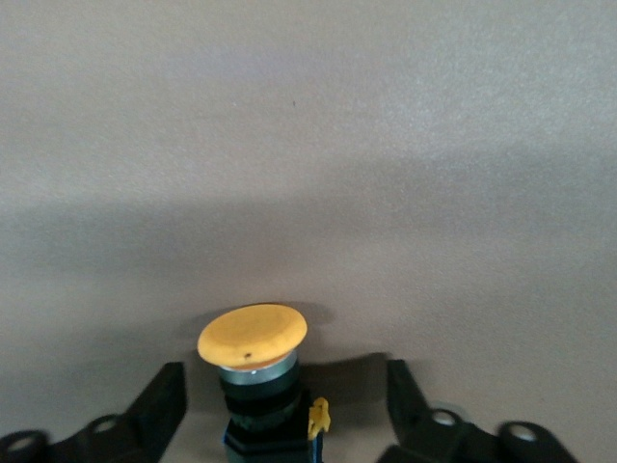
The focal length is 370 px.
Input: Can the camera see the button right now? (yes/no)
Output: Yes
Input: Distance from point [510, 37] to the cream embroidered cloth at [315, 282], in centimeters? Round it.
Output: I don't see a cream embroidered cloth.
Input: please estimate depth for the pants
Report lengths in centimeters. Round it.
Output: This photo doesn't show any pants.
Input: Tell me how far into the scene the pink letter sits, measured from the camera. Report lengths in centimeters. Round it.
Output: This photo doesn't show any pink letter.
